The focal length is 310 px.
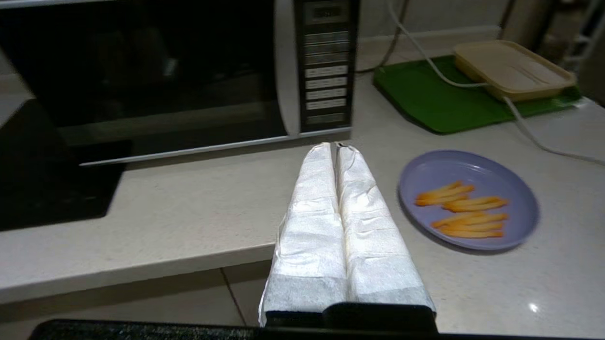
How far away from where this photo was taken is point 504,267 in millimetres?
401

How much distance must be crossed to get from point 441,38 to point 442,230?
27.67 inches

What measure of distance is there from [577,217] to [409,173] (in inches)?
9.55

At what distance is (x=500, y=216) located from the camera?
446 mm

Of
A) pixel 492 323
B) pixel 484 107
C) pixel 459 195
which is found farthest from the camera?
pixel 484 107

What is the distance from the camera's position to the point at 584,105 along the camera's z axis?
24.07 inches

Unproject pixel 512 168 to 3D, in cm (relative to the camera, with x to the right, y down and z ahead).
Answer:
(35.2, -0.3, 51.5)

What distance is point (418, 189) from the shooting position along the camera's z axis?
0.493 meters

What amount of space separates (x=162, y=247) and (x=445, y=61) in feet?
2.616

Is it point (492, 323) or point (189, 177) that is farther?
point (189, 177)

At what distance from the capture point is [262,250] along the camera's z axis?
437mm

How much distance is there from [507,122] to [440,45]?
42.4cm

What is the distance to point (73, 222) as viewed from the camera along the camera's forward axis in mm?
476

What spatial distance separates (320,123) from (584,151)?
45.8 centimetres

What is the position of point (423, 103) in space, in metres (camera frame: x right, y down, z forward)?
(0.266, -0.147, 0.682)

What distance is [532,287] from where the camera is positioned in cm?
38.1

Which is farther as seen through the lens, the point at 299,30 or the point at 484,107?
the point at 484,107

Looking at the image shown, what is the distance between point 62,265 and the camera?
425 mm

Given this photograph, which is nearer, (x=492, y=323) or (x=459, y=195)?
(x=492, y=323)

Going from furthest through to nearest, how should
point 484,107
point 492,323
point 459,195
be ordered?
1. point 484,107
2. point 459,195
3. point 492,323

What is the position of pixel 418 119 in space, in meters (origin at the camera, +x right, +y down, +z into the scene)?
(0.228, -0.100, 0.609)

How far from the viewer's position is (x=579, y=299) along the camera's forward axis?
0.368 m

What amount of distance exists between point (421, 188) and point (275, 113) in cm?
26.7
